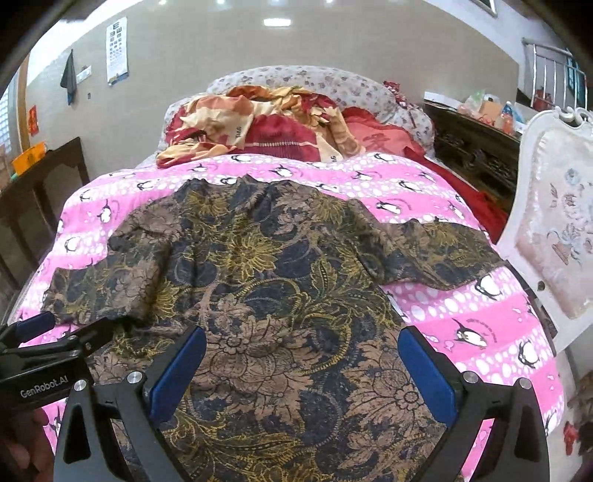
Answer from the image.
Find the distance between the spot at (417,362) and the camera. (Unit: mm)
85 millimetres
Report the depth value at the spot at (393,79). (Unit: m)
0.936 metres
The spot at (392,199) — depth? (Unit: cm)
41.5 centimetres
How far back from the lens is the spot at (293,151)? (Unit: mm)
750 millimetres
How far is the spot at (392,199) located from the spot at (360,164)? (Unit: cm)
18.1 centimetres
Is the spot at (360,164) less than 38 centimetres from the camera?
No
